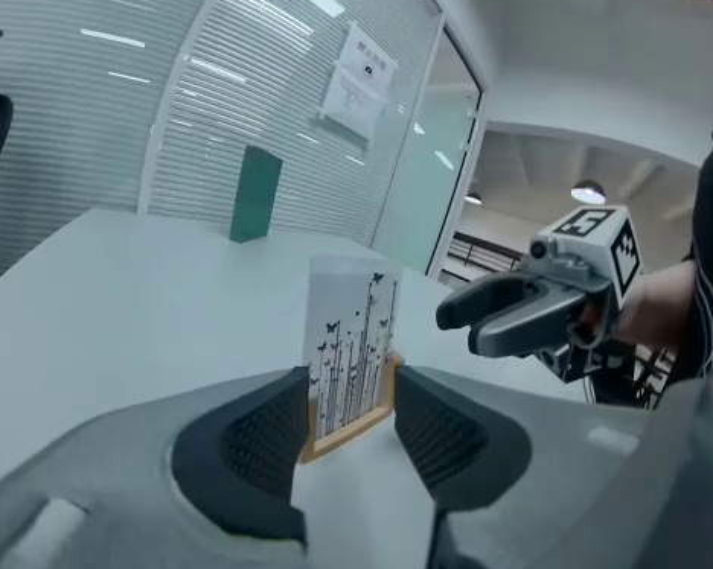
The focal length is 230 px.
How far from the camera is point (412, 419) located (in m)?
0.094

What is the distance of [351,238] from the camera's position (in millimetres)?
1169

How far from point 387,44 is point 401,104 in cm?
31.7

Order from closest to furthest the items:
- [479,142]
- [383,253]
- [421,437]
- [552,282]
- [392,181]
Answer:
[421,437], [552,282], [392,181], [383,253], [479,142]

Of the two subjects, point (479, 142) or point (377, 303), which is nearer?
point (377, 303)

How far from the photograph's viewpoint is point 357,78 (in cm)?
76.3

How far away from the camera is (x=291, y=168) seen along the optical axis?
80.1 centimetres

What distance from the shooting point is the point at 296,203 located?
0.880m

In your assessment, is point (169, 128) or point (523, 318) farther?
point (169, 128)

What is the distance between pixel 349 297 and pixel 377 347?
0.059 metres

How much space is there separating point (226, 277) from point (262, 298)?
0.088 meters

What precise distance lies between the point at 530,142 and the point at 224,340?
539.9 cm

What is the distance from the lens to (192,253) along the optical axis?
1.362 ft

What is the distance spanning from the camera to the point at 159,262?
1.094 ft

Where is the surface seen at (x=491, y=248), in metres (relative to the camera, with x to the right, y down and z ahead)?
(1.251, -0.311, 1.928)

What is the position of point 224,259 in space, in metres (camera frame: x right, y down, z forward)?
(-0.275, -0.048, 0.442)

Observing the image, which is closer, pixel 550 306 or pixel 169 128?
pixel 550 306

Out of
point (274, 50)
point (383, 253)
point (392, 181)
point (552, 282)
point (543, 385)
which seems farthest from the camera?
point (383, 253)

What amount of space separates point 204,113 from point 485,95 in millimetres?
2241

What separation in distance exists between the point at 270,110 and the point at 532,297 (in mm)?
905

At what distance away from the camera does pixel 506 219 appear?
4.909 metres

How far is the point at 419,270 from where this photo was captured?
194.6cm

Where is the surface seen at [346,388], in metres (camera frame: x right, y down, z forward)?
(-0.008, 0.080, 0.170)
